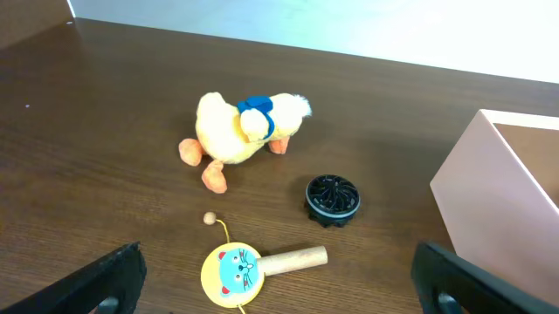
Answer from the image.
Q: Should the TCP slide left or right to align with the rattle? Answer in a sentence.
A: Compared with the jaws, the rattle is off to the left.
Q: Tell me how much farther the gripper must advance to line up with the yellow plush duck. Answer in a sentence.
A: The forward offset of the yellow plush duck from the gripper's fingertips along the tool axis is 19.3 centimetres.
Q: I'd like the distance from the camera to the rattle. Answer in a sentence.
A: Seen from the camera, the rattle lies at a depth of 22.1 centimetres.
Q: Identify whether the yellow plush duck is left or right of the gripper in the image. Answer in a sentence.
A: To line up with the yellow plush duck, the gripper must shift left.
